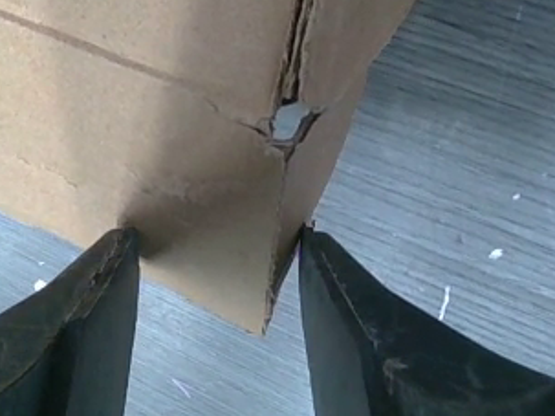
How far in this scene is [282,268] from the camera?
0.14 m

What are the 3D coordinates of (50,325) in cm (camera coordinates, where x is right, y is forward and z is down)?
(-2.9, 9.2, 1.5)

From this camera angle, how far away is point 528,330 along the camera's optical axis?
191 mm

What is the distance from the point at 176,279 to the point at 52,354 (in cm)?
5.9

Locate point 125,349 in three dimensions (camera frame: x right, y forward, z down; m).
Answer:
(-0.027, 0.127, 0.025)

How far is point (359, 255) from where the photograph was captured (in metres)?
0.20

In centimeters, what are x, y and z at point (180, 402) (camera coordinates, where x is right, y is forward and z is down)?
(-3.7, 27.5, 7.3)

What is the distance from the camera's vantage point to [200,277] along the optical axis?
13.9 centimetres

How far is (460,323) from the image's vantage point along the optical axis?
0.653 feet

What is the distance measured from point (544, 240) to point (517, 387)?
0.11m

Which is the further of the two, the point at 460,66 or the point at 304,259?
the point at 460,66

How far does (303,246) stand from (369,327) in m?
0.04

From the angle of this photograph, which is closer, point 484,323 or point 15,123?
point 15,123

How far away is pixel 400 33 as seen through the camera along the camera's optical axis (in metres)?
0.16

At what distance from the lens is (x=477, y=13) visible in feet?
0.50

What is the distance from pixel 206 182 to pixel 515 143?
7.8 cm

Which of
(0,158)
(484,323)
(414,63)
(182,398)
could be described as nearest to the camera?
(0,158)

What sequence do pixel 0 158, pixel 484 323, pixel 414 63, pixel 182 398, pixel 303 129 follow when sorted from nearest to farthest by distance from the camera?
pixel 303 129 → pixel 0 158 → pixel 414 63 → pixel 484 323 → pixel 182 398

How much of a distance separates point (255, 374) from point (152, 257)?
0.386 ft

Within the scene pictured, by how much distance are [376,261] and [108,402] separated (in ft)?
0.34

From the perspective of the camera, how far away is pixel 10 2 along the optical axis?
0.380 ft

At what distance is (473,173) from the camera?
0.566 ft

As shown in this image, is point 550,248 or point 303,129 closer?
point 303,129
